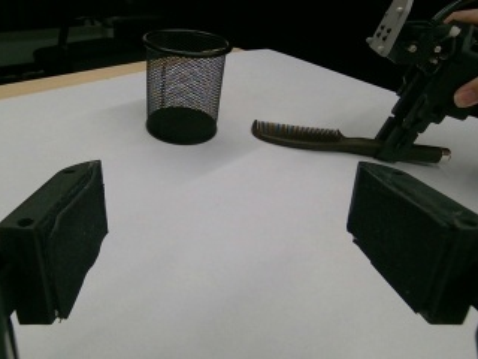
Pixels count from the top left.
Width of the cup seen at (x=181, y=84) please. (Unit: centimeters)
7.5 cm
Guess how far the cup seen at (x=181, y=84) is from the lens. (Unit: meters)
0.313 m
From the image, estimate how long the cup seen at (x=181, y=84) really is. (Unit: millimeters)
126 mm
